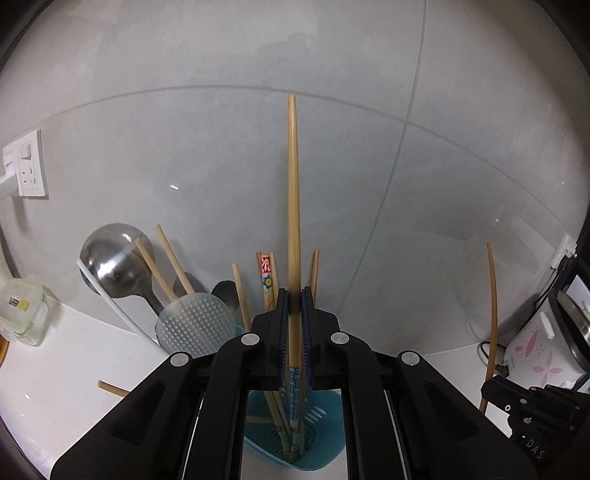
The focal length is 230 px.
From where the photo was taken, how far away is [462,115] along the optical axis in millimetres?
131

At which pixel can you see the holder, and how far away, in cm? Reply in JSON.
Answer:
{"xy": [325, 428], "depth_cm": 17.2}

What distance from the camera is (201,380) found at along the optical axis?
0.06 m

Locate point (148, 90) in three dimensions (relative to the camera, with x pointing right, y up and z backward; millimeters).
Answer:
(-111, 117, -119)

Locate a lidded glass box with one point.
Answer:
(24, 310)

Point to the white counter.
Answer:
(74, 369)

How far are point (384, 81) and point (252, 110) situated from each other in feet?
0.32

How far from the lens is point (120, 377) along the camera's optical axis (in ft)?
0.72

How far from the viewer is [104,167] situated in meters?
0.15

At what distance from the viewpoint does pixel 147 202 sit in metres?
0.17

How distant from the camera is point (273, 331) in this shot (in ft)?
0.29

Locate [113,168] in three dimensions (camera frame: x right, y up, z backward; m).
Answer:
(-0.162, 0.067, -0.150)

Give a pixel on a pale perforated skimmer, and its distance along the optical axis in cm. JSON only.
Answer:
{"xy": [195, 325], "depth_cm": 16.0}

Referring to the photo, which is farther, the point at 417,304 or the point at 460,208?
the point at 417,304

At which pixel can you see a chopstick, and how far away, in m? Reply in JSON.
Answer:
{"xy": [294, 221], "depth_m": 0.136}

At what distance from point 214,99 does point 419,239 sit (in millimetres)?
217

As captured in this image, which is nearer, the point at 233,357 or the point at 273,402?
the point at 233,357

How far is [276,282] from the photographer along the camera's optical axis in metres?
0.18

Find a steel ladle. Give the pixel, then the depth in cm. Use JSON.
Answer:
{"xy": [113, 261], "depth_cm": 12.2}

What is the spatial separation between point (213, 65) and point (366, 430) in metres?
0.20

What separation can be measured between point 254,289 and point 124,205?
158mm

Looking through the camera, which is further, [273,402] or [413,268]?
[413,268]

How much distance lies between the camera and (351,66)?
0.12 meters
